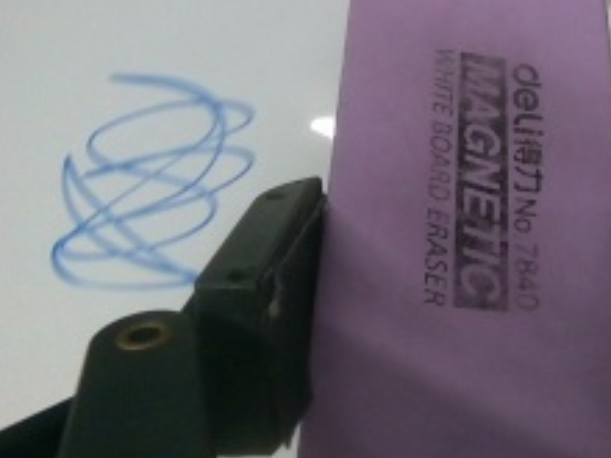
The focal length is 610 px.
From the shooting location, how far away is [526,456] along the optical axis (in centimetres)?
7.9

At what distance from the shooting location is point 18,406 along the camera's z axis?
0.188m

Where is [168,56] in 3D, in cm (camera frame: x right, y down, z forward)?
(-4.9, -6.3, 22.9)

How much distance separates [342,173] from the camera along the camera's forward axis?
0.311 feet

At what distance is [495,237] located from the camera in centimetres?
8.8

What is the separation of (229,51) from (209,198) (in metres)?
0.059

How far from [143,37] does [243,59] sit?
46 mm

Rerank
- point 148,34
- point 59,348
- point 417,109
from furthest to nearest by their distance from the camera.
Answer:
point 148,34, point 59,348, point 417,109

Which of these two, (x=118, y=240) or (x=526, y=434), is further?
(x=118, y=240)

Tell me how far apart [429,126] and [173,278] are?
0.113 m

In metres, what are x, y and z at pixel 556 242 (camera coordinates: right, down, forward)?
(0.038, 0.002, 0.087)

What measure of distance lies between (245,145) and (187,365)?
5.56 inches

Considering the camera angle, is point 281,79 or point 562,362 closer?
point 562,362

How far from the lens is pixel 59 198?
21.6cm

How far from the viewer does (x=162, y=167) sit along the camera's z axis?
0.207 m

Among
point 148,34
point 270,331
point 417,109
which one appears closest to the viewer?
point 270,331

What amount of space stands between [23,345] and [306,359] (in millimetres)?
138

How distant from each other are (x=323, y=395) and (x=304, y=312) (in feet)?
0.039

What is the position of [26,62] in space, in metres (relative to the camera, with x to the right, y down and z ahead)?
(-0.106, -0.065, 0.253)

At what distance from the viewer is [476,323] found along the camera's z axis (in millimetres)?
85

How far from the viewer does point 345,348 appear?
0.285 feet

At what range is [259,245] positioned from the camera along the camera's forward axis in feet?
0.265
